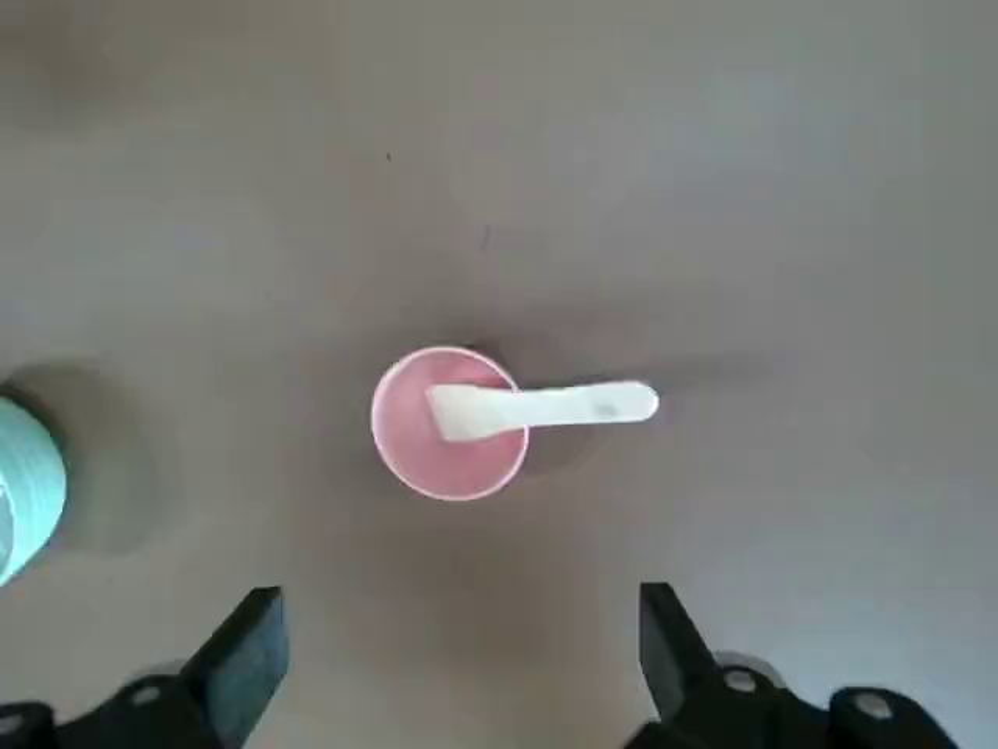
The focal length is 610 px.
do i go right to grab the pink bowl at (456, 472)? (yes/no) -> No.
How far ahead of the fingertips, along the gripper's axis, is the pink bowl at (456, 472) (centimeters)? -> Roughly 31.9 cm.
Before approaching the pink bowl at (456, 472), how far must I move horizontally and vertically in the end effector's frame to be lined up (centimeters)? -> 2.8 cm left, then 5.8 cm down.
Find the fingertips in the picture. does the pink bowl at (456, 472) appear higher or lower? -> Higher.
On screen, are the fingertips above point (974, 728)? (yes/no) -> Yes.
